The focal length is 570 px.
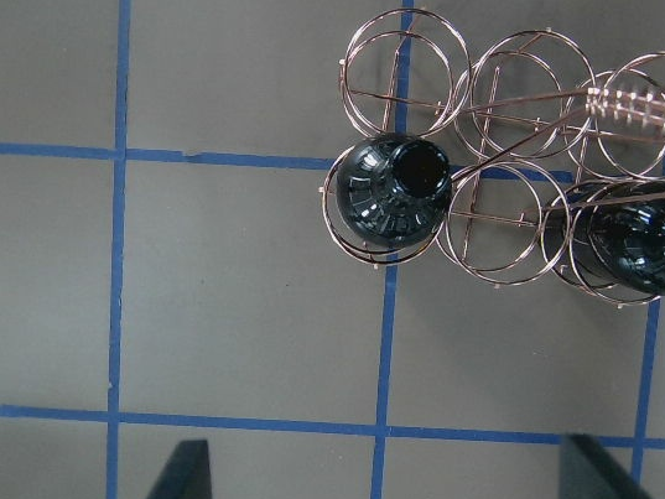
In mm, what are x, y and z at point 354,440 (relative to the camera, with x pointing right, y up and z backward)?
(20, -174, -529)

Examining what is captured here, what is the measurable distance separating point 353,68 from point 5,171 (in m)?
0.318

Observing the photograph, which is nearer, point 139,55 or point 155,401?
point 139,55

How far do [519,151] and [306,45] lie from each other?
206mm

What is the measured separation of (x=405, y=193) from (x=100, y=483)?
17.67 inches

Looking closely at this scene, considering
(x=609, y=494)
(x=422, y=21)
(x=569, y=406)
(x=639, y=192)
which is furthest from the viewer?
(x=569, y=406)

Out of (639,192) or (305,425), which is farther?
(305,425)

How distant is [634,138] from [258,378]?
0.394 metres

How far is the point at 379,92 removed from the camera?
1.613 ft

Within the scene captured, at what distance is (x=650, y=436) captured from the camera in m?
0.524

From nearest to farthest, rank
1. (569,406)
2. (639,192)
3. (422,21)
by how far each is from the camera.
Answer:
(639,192) → (422,21) → (569,406)

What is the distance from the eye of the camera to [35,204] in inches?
19.98

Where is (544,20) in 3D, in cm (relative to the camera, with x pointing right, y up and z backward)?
(18.2, 19.7, -48.2)

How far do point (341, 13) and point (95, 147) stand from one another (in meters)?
0.243

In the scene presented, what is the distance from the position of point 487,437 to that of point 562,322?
126 mm

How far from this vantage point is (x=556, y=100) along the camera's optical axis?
1.606 feet

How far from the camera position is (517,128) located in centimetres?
49.3

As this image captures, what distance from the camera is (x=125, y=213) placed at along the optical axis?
1.664 ft

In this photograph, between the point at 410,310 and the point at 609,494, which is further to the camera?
the point at 410,310

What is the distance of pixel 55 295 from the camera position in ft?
1.696

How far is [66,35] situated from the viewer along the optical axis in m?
0.490

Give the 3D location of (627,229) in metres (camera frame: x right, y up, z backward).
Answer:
(0.181, 0.012, -0.349)

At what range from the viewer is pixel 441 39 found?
485 mm
